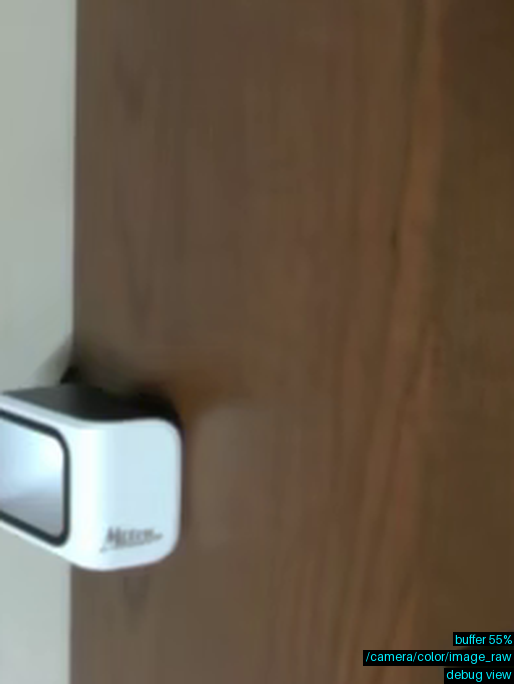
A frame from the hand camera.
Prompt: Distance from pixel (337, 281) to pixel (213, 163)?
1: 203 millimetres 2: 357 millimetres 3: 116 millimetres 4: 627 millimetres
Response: 3

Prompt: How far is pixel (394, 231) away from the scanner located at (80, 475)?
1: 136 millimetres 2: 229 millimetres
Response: 2

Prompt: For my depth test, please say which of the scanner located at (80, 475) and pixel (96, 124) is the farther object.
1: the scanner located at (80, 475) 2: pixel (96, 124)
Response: 2

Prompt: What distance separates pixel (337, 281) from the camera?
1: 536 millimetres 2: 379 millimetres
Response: 2

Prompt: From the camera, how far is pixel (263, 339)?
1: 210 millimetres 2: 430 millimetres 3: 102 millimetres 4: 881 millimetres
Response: 2

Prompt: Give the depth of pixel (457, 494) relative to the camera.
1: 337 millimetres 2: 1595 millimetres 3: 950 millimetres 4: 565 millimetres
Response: 1

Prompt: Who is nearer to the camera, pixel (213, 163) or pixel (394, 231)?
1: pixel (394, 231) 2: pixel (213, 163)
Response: 1

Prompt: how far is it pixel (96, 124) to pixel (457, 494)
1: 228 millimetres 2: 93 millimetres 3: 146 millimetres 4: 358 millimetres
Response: 4

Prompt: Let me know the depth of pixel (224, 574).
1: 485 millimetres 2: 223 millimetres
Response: 1

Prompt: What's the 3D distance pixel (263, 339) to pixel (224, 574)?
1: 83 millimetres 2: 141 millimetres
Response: 2

